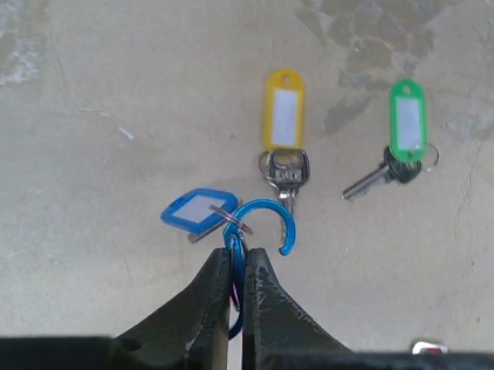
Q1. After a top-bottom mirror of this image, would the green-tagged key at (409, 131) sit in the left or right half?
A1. right

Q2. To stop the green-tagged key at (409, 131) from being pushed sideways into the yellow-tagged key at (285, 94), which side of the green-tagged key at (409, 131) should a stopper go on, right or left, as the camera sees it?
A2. left

